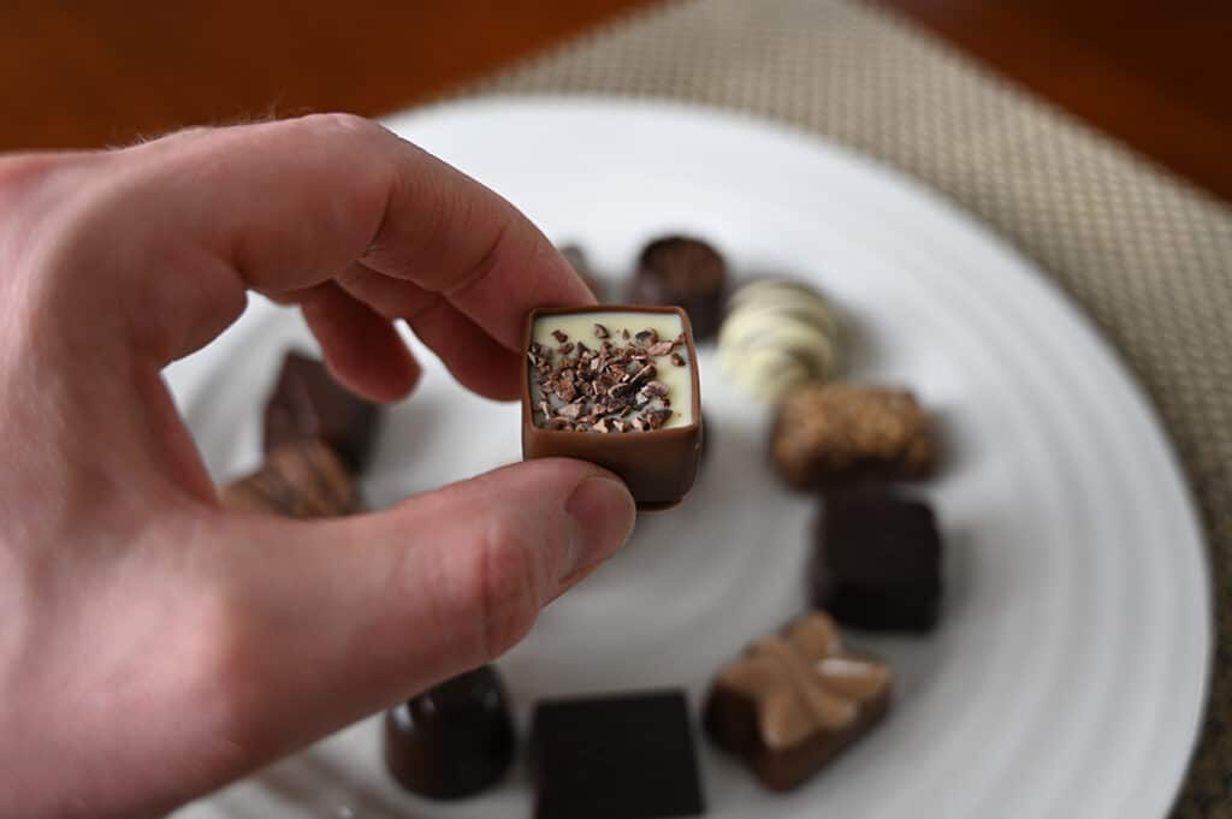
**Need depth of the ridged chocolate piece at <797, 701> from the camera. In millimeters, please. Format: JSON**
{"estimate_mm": 306}

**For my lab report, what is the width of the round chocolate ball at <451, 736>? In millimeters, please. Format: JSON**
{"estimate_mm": 24}

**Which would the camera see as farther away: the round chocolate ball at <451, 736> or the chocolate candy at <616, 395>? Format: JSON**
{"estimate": "round chocolate ball"}

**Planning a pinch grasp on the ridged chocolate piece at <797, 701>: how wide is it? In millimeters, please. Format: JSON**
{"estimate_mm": 26}

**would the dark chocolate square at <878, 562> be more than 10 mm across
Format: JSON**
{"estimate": true}

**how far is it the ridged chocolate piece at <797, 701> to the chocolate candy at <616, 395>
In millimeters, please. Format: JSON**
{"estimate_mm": 90}

